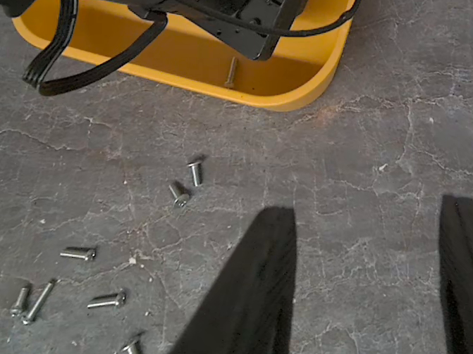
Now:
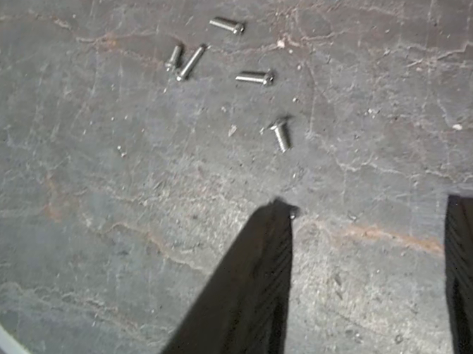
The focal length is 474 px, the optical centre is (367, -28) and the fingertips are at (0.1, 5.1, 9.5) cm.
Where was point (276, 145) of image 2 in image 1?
out of view
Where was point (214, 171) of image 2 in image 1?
out of view
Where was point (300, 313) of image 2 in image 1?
out of view
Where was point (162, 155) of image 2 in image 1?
out of view
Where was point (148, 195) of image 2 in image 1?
out of view
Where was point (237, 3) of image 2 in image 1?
[89, 229]
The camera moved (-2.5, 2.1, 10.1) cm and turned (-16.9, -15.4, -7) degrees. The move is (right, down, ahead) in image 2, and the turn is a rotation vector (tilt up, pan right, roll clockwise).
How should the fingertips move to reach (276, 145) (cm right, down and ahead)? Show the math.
Same point in image 1: out of view, so can't triangulate
Depth ≈ 27.1 cm
Right of the camera ≈ -5.2 cm
Down from the camera ≈ 9.3 cm
Offset = (right, down, depth) − fingertips = (-5.2, 9.3, 27.1) − (0.1, 5.1, 9.5) = (-5.3, 4.2, 17.6) cm
Between the fingers? no
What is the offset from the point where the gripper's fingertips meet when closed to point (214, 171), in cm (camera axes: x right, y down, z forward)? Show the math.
Same point in image 1: out of view, so can't triangulate
Depth ≈ 27.5 cm
Right of the camera ≈ -8.9 cm
Down from the camera ≈ 10.8 cm
Offset = (right, down, depth) − fingertips = (-8.9, 10.8, 27.5) − (0.1, 5.1, 9.5) = (-9.0, 5.7, 18.0) cm
Between the fingers? no
